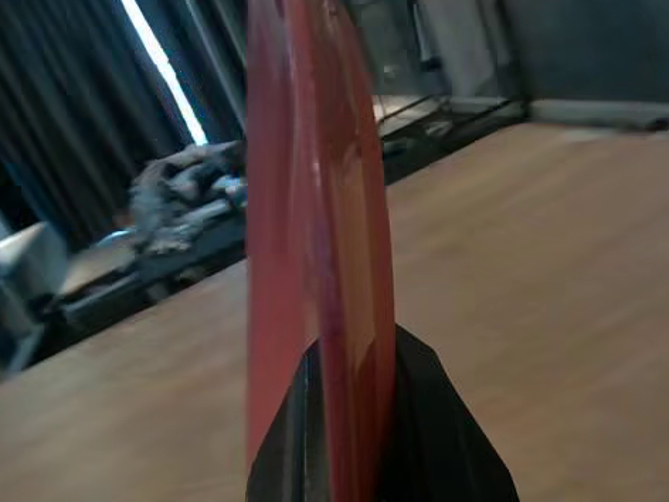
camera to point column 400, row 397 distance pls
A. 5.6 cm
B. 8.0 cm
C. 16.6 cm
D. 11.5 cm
B. 8.0 cm
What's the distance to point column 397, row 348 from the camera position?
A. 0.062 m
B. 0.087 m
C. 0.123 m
B. 0.087 m
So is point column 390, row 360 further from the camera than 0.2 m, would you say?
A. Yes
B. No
B. No
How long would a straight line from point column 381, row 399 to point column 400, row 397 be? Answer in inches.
0.2 in.
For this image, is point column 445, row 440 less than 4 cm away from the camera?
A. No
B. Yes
A. No
